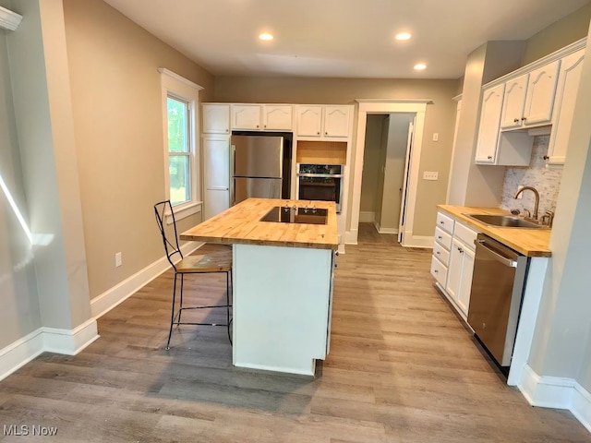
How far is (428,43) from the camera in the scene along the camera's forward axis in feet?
10.8

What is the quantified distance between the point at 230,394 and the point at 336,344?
34.3 inches

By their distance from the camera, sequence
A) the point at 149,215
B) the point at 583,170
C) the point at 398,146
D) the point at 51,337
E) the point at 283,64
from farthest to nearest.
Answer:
the point at 398,146, the point at 283,64, the point at 149,215, the point at 51,337, the point at 583,170

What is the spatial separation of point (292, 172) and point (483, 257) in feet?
9.56

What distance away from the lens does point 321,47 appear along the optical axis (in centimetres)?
348

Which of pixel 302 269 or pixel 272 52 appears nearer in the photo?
pixel 302 269

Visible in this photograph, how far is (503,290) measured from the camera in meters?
2.04

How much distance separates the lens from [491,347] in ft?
7.15

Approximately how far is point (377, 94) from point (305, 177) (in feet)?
5.35

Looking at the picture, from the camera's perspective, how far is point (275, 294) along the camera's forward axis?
1.96 metres

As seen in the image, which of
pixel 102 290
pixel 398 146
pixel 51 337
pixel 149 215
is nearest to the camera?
pixel 51 337

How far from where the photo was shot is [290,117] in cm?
459

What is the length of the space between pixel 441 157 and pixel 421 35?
220 centimetres

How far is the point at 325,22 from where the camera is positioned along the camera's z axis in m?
2.85

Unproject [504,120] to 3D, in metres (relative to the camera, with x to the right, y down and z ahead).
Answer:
(1.86, -0.90, 2.87)

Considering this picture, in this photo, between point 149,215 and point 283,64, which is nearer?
point 149,215

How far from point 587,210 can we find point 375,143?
5.22 meters

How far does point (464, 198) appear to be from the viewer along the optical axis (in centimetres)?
346

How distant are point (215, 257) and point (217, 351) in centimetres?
69

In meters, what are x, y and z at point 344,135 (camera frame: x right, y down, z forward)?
(0.70, -1.23, 4.57)

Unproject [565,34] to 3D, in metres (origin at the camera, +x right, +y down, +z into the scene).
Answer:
(2.17, -1.50, 2.59)

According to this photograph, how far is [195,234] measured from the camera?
186 cm
